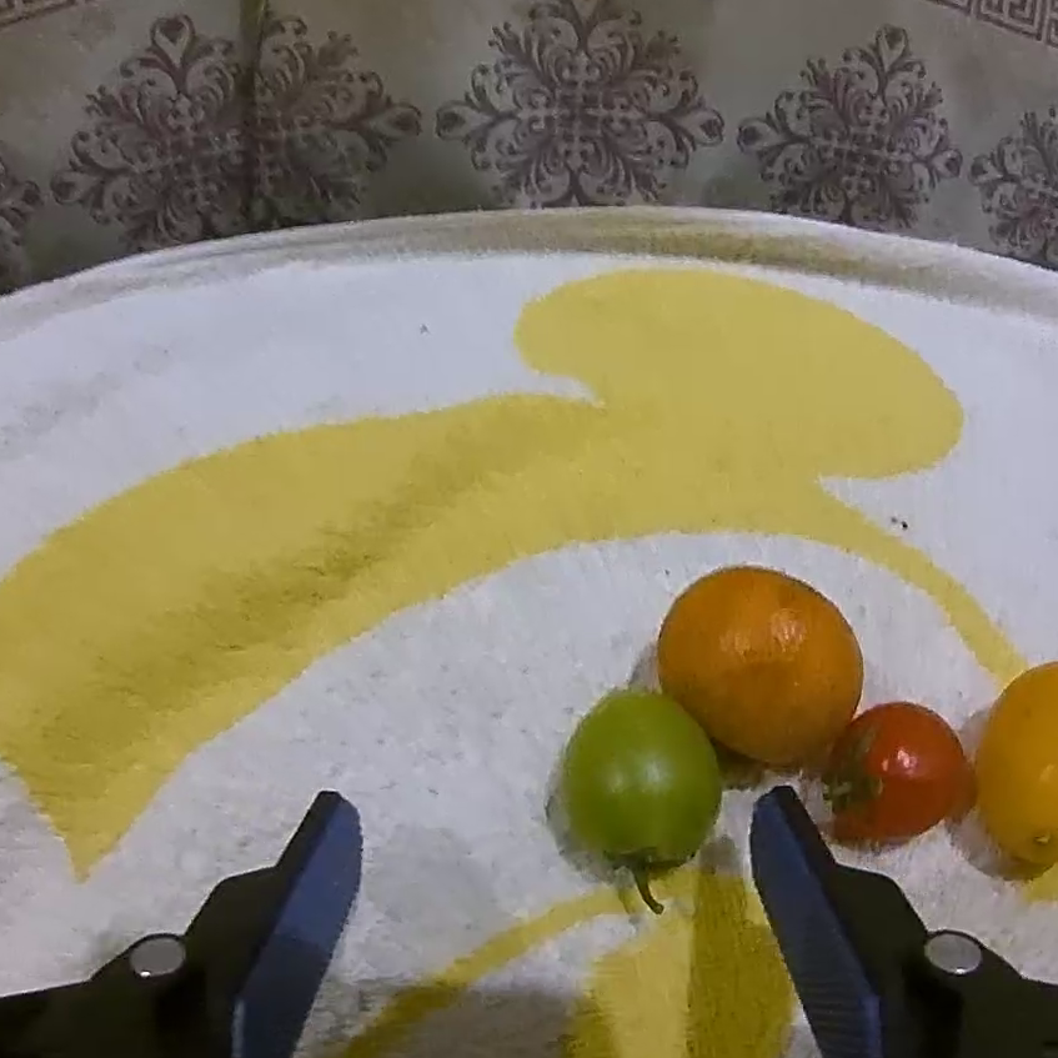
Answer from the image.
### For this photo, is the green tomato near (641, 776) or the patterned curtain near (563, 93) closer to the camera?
green tomato

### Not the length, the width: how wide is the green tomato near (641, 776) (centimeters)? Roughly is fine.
3

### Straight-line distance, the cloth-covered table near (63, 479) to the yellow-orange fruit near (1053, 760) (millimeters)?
244

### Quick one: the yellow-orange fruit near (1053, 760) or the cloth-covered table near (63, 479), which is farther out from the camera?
cloth-covered table

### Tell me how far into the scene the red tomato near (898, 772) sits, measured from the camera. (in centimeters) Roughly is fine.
13

